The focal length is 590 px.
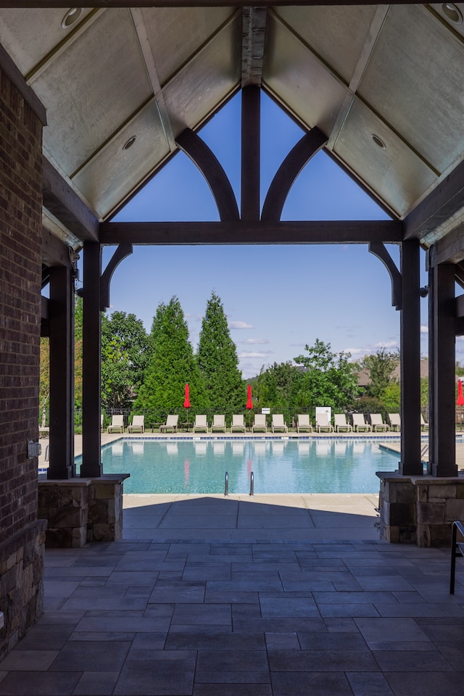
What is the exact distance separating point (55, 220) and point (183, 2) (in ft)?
12.2

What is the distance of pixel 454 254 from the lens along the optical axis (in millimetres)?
6238

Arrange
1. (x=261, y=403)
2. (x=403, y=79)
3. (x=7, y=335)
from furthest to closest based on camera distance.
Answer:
1. (x=261, y=403)
2. (x=403, y=79)
3. (x=7, y=335)

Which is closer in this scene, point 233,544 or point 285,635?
point 285,635

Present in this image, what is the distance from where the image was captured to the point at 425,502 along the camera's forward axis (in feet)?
21.2

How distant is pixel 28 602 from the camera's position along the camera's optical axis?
4.08m

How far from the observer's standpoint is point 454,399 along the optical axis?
6.55 metres

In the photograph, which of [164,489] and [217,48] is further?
[164,489]

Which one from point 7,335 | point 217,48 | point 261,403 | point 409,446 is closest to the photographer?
point 7,335

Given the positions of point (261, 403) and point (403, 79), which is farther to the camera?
point (261, 403)

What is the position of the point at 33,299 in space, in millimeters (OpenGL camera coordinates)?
(-1461, 361, -4324)

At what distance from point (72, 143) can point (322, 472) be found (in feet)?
34.0

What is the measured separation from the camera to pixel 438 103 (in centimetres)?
470

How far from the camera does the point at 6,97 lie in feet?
12.2

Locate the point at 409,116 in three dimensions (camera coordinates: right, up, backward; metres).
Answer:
(1.58, 2.06, -5.22)

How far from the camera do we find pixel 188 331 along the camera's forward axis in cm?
2262

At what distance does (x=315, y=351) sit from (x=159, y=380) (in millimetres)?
6721

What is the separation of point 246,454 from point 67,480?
992 cm

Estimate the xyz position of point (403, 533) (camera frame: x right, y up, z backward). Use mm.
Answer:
(1915, -2069, -6555)

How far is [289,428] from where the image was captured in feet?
71.1

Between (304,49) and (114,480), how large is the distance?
4.88 meters

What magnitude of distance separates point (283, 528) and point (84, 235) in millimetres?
4238

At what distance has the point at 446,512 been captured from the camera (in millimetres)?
6434
